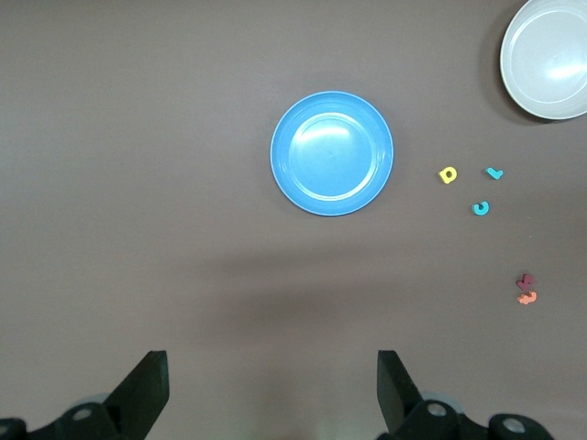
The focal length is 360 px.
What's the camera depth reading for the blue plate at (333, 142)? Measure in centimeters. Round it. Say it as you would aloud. fifty-eight centimetres
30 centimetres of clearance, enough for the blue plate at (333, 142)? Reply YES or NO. YES
